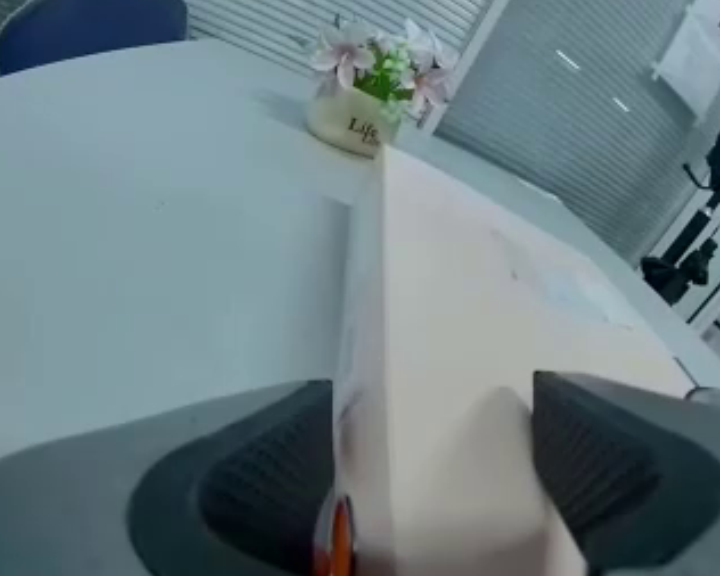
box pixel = <429, 308>
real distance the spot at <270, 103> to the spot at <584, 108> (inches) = 32.3
